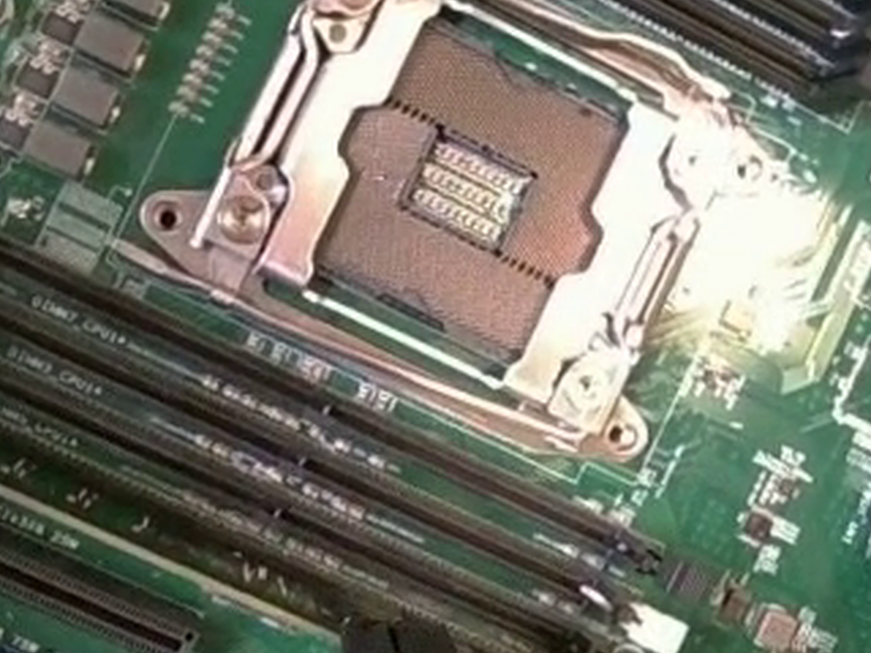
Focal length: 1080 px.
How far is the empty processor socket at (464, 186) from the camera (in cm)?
19.9
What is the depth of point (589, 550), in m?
0.199
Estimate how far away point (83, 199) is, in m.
0.192
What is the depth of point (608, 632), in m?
0.193
